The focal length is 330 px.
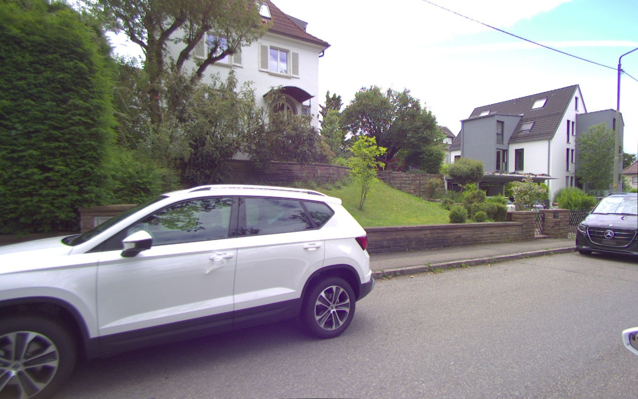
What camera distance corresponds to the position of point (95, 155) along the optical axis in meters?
5.43

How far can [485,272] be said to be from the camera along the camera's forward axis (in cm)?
693

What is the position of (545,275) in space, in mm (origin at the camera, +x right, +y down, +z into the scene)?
(4556, 1444, 6647)

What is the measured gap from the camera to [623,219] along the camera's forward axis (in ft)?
29.5

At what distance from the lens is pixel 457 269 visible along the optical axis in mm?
7175

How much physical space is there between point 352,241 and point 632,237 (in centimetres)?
921

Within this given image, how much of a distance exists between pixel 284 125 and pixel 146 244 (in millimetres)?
8880

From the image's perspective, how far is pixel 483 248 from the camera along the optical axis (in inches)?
359

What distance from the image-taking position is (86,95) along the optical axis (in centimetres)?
530

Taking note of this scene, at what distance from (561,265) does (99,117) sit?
10168mm

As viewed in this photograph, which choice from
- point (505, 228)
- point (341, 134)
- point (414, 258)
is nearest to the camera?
point (414, 258)

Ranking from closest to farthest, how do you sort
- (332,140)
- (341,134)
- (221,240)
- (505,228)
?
(221,240) < (505,228) < (332,140) < (341,134)

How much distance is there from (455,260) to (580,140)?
3501 cm

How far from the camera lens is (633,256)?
362 inches

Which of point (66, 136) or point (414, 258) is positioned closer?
point (66, 136)

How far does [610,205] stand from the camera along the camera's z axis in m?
10.7

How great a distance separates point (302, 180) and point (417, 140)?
8.40 metres

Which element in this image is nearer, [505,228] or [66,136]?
[66,136]

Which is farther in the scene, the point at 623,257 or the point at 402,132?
the point at 402,132

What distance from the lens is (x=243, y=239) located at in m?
3.14

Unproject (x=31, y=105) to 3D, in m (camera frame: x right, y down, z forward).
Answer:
(-4.35, -1.39, 4.90)

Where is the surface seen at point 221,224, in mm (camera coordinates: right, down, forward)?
(-938, 208, 3079)

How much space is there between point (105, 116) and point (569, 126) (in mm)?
44283
